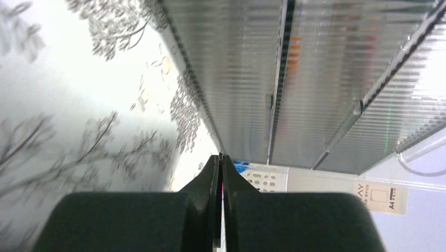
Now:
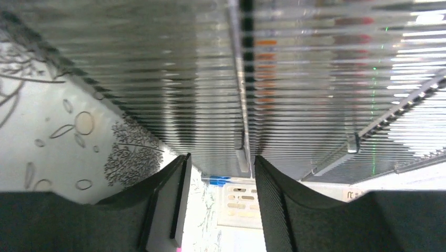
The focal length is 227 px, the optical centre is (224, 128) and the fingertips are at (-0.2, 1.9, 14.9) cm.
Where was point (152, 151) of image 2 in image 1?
[195, 112]
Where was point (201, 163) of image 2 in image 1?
[227, 141]
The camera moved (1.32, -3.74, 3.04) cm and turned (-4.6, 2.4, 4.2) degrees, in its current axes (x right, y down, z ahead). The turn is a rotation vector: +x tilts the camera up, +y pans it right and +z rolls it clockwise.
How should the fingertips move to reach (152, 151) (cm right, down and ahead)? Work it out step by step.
Same point in image 1: (195, 112)
Lens distortion: small
Corrected for the turn = (195, 112) rotated by (4.6, -2.4, -4.2) degrees = (183, 96)
Disparity in y = 96 - 151 = -55 px
Pixels from centre = 96 - 128 = -32 px
Depth = (focal length × move down - pixels from centre × move ahead) / disparity = (227 × (-3.74) - (-32) × 3.04) / (-55) = (-848.98 - (-97.28)) / (-55) = -751.7 / (-55) = 13.7 cm
Right of the camera = (x - centre x) × depth / focal length = (152 - 224) × 13.7 / 227 = -4.3 cm
Down from the camera = (y - centre y) × depth / focal length = (151 - 128) × 13.7 / 227 = 1.4 cm
Offset = (right, down, depth) - fingertips = (-4.3, 1.4, 13.7) - (-0.2, 1.9, 14.9) = (-4.1, -0.5, -1.2) cm
Between the fingers? maybe
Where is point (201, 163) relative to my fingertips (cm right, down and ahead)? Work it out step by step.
Same point in image 1: (227, 141)
Lens distortion: small
Corrected for the turn = (227, 141) rotated by (4.6, -2.4, -4.2) degrees = (218, 123)
Disparity in y = 123 - 163 = -40 px
Pixels from centre = 123 - 128 = -5 px
Depth = (focal length × move down - pixels from centre × move ahead) / disparity = (227 × (-3.74) - (-5) × 3.04) / (-40) = (-848.98 - (-15.2)) / (-40) = -833.78 / (-40) = 20.8 cm
Right of the camera = (x - centre x) × depth / focal length = (201 - 224) × 20.8 / 227 = -2.1 cm
Down from the camera = (y - centre y) × depth / focal length = (163 - 128) × 20.8 / 227 = 3.2 cm
Offset = (right, down, depth) - fingertips = (-2.1, 3.2, 20.8) - (-0.2, 1.9, 14.9) = (-1.9, 1.3, 5.9) cm
Between the fingers? no
